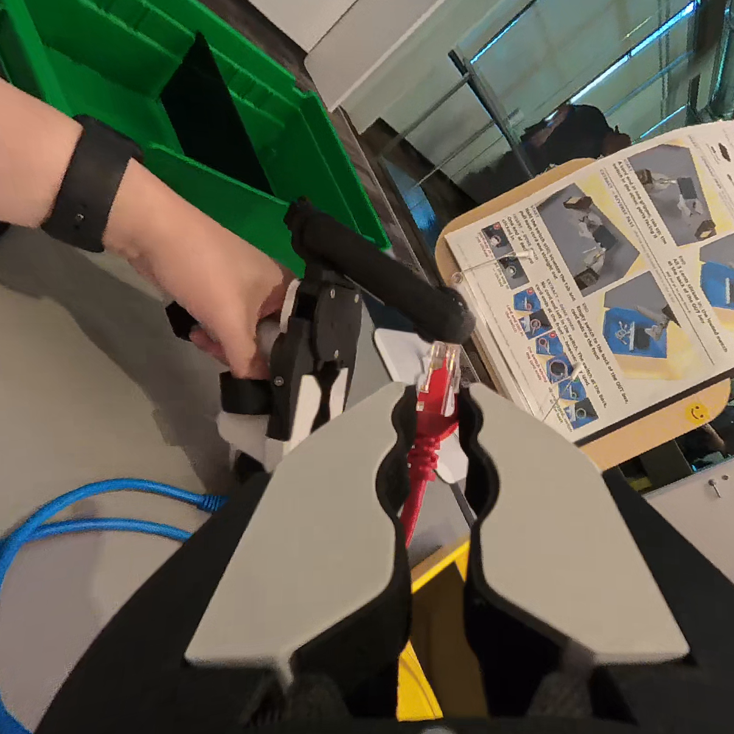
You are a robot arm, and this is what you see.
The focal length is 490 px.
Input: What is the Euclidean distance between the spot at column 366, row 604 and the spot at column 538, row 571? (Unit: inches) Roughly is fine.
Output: 1 inch
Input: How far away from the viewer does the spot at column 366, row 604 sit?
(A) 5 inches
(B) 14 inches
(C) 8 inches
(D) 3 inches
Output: D
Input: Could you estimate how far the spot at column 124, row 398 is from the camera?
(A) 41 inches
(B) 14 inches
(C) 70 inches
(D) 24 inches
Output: B
